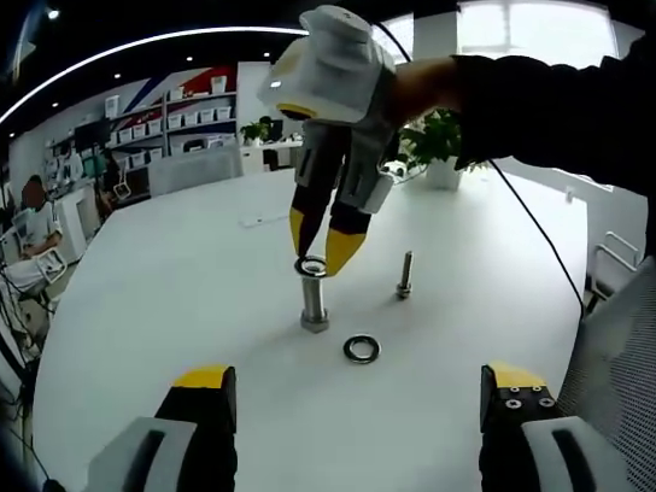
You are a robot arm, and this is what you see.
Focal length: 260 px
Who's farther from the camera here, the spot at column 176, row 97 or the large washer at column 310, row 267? The spot at column 176, row 97 sits farther back.
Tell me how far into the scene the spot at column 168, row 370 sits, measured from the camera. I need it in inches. About 7.7 inches.
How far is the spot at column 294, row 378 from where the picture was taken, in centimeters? It's about 20.3 centimeters away.
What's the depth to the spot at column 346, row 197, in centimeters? Close to 18.8 centimeters.
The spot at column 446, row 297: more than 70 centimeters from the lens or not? No.
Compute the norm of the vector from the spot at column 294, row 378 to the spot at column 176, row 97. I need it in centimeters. Best guess: 504.2 centimeters.
